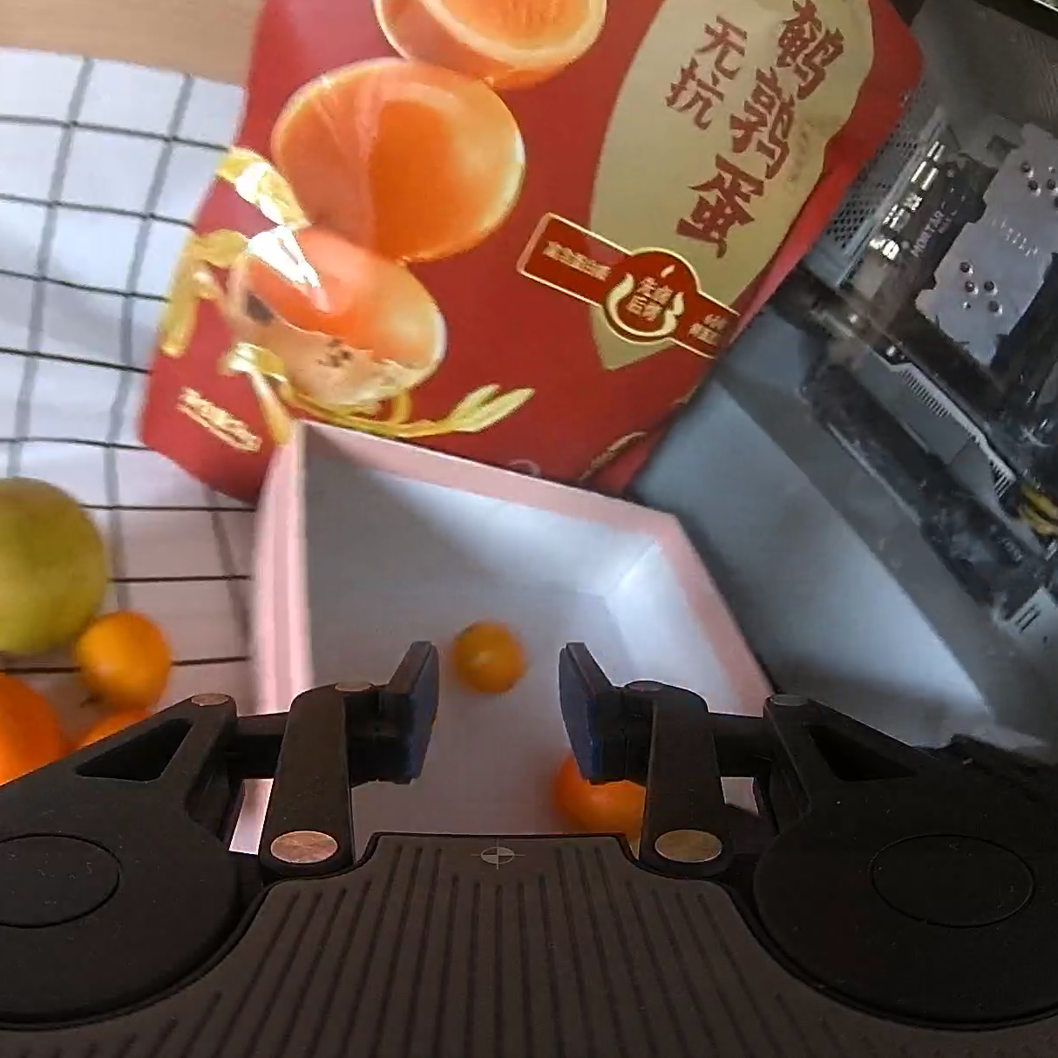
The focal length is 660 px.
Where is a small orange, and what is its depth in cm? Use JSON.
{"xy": [488, 655], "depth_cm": 26.2}
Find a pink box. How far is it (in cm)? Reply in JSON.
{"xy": [285, 586], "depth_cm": 18.2}
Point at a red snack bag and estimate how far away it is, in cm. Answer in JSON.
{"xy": [580, 186], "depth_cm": 21.7}
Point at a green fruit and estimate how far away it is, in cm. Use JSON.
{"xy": [14, 563], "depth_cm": 14.9}
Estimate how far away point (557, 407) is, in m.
0.28
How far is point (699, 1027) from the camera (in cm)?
3.7
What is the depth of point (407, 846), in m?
0.06
